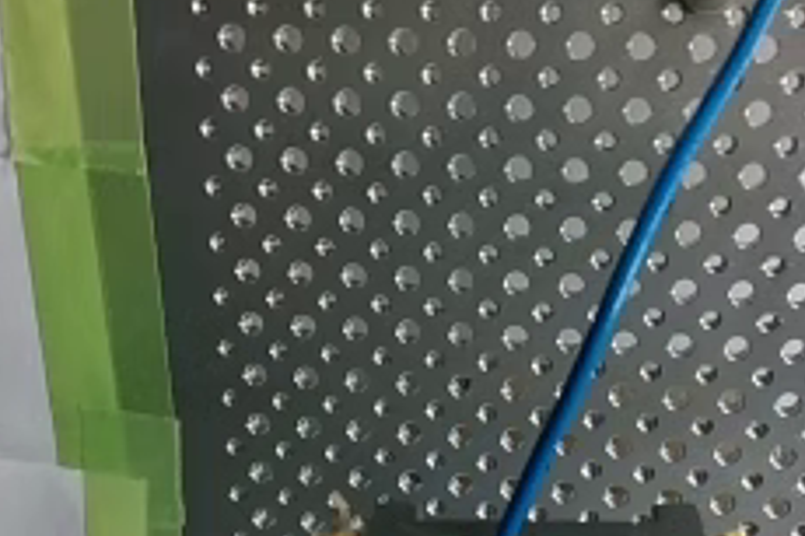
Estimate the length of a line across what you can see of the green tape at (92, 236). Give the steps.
Physical size ≈ 4.9 cm
Opposite edges: (51, 395), (169, 383)
Size in the image = √((169 - 51)² + (395 - 383)²) = 119 px
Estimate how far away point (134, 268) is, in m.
0.394
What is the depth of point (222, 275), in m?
0.390
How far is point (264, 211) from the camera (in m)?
0.380
